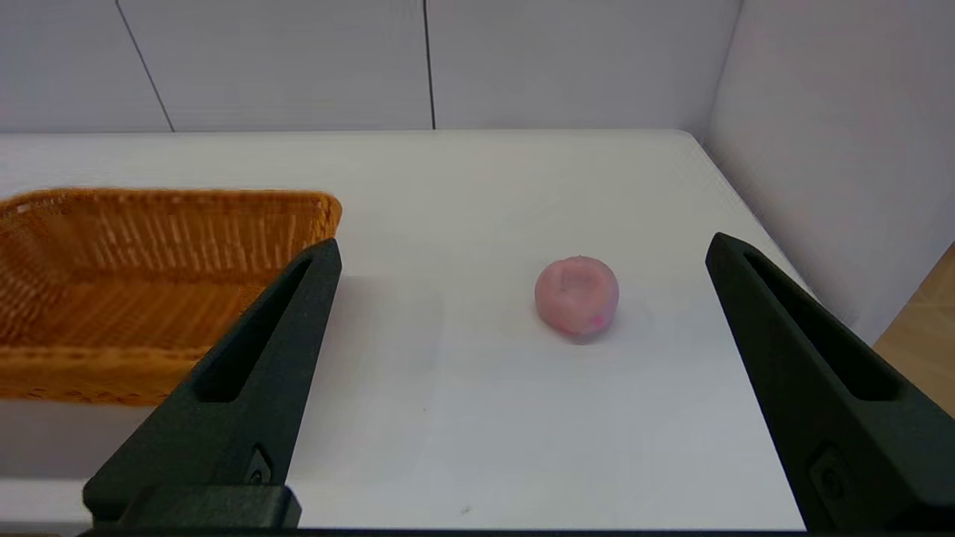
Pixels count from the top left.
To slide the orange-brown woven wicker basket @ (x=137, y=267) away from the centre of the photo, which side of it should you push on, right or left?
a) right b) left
a
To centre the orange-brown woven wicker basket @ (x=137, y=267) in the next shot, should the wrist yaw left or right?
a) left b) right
a
